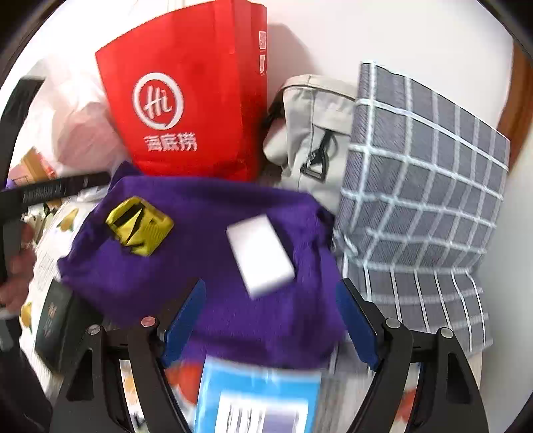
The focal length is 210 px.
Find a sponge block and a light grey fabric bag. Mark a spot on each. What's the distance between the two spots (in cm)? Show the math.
Sponge block: at (262, 255), depth ≈ 20.8 cm
Light grey fabric bag: at (316, 132), depth ≈ 21.9 cm
Difference in the image plane ≈ 15.3 cm
Depth difference = 21.9 - 20.8 = 1.1 cm
Total distance = √(difference in the image plane² + depth difference²) = √(15.3² + 1.1²) = 15.3 cm
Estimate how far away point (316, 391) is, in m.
0.110
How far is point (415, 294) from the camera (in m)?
0.192
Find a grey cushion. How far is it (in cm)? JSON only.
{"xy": [422, 200], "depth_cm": 16.8}
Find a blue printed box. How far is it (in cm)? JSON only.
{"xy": [256, 399], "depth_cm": 10.6}
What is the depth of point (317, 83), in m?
0.178
